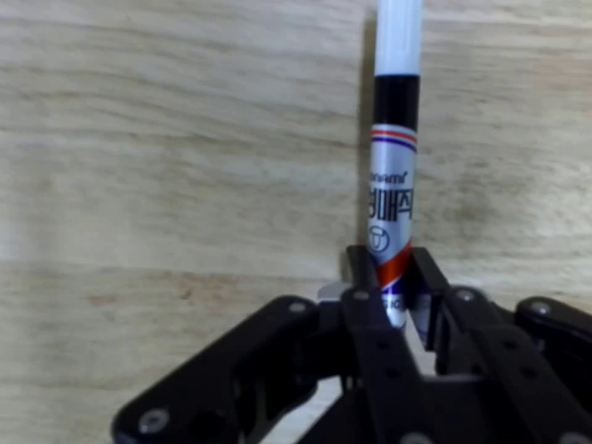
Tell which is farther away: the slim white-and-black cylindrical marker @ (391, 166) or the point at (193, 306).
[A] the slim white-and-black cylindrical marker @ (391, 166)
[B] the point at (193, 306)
[B] the point at (193, 306)
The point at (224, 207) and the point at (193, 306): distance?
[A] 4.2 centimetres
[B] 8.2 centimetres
[A] 4.2 centimetres
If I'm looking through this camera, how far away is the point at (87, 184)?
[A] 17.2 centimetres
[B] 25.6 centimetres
[A] 17.2 centimetres
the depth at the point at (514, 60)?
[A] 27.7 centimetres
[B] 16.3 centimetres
[B] 16.3 centimetres
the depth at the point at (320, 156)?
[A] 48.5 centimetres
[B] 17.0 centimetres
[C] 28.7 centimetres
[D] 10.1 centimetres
[B] 17.0 centimetres
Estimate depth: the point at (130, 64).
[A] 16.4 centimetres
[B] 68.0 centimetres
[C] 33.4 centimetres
[A] 16.4 centimetres
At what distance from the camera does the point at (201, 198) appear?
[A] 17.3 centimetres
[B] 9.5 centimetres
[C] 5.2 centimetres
[A] 17.3 centimetres
